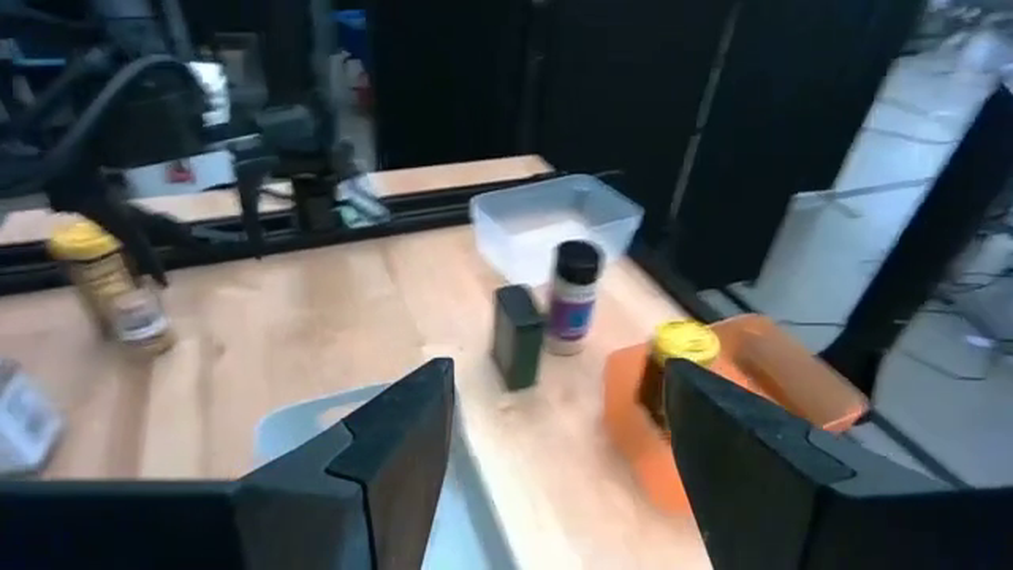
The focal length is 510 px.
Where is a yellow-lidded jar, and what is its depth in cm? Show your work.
Position in the image: (121, 303)
Opposite edges: (68, 225), (154, 352)
Size in the image = √((154 − 68)² + (352 − 225)²) = 153 px
True size ≈ 12.9 cm
Depth = focal length × true size / size in the image = 510 × 12.9 / 153 = 43.0 cm
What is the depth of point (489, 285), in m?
0.60
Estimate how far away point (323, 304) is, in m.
0.55
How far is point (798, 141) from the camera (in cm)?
172.6
